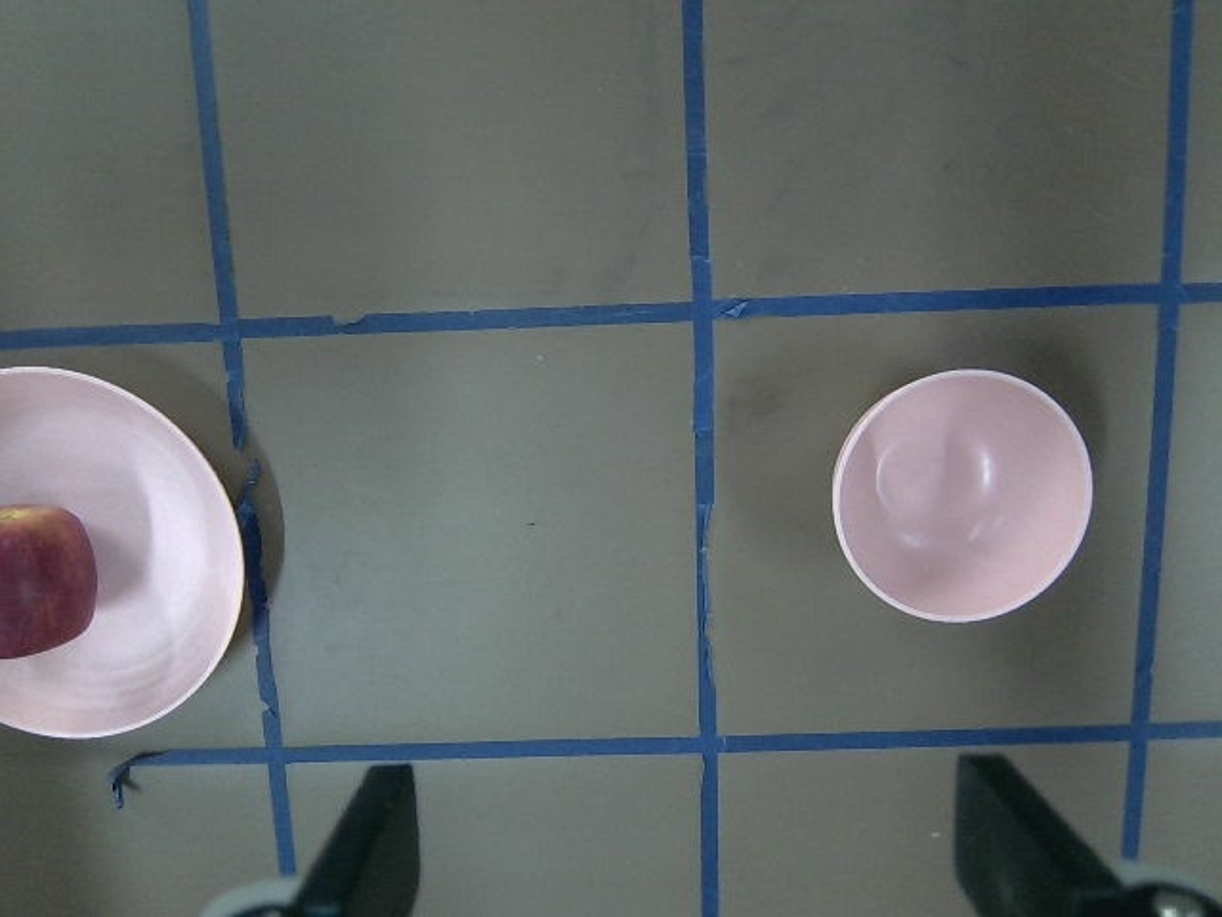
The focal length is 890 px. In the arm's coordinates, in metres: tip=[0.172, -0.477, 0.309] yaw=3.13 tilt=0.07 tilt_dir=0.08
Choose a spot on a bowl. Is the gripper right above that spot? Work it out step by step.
Bowl: pixel (961, 482)
Where the gripper would land: (685, 507)
Offset right in the image ≈ 0.139 m
Offset up in the image ≈ 0.012 m
Image right, in the arm's axes = (cos(yaw), sin(yaw)) = (cos(3.13), sin(3.13)) = (-1.000, 0.012)
Image up, in the arm's axes = (-sin(yaw), cos(yaw)) = (-0.012, -1.000)
Move = offset right × image right + offset up × image up = 0.139 × (-1.000, 0.012) + 0.012 × (-0.012, -1.000) = (-0.139, -0.010) m
New position = tip + move = (0.172, -0.477) + (-0.139, -0.010) = (0.033, -0.487) m
Distance to move = √((-0.139)² + (-0.010)²) = 0.139 m
Lined up (within 0.02 m)? 0.139 ≥ 0.02, so no
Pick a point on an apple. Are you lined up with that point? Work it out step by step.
Apple: pixel (48, 568)
Where the gripper would land: (685, 507)
Offset right in the image ≈ -0.299 m
Offset up in the image ≈ -0.012 m
Image right, in the arm's axes = (cos(yaw), sin(yaw)) = (cos(3.13), sin(3.13)) = (-1.000, 0.012)
Image up, in the arm's axes = (-sin(yaw), cos(yaw)) = (-0.012, -1.000)
Move = offset right × image right + offset up × image up = -0.299 × (-1.000, 0.012) + (-0.012) × (-0.012, -1.000) = (0.299, 0.008) m
New position = tip + move = (0.172, -0.477) + (0.299, 0.008) = (0.471, -0.469) m
Distance to move = √(0.299² + 0.008²) = 0.299 m
Lined up (within 0.02 m)? 0.299 ≥ 0.02, so no
